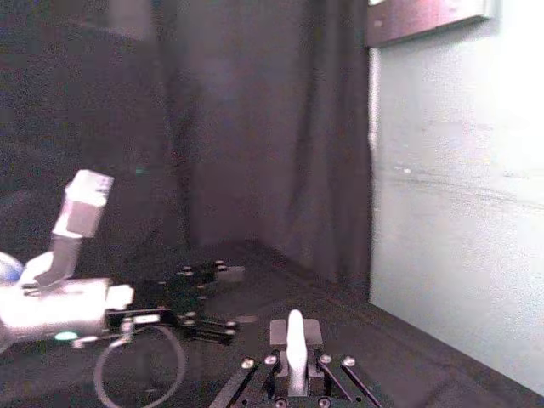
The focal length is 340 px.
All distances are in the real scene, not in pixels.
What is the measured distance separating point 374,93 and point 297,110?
0.663 ft

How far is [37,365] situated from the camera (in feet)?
1.463

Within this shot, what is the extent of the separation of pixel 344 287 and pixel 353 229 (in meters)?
0.177

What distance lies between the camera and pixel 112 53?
68.0cm

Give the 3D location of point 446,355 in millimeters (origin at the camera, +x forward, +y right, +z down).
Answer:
(424, 224, 194)

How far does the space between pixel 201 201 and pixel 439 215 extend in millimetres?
568

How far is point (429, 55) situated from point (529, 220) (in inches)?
15.50

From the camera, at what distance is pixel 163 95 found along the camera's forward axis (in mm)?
739

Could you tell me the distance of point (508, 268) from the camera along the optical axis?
0.656 meters

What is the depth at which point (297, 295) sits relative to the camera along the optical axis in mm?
605

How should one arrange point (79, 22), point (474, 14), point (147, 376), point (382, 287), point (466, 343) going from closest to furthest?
point (147, 376), point (474, 14), point (79, 22), point (466, 343), point (382, 287)

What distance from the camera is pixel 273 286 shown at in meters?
0.644

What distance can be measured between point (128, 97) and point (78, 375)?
1.754 ft

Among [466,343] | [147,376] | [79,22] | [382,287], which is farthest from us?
[382,287]

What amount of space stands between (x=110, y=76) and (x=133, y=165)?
19.0cm

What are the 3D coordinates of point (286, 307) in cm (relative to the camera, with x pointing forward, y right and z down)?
(56.7, 2.5, 17.4)

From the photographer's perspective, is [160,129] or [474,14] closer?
[474,14]

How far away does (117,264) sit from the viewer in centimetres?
78.4

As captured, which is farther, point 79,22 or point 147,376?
point 79,22

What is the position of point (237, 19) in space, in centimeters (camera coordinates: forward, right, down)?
(75.3, -7.7, -42.0)

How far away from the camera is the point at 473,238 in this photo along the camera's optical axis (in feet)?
2.316

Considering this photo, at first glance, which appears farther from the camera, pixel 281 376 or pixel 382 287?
pixel 382 287

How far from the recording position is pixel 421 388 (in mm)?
381
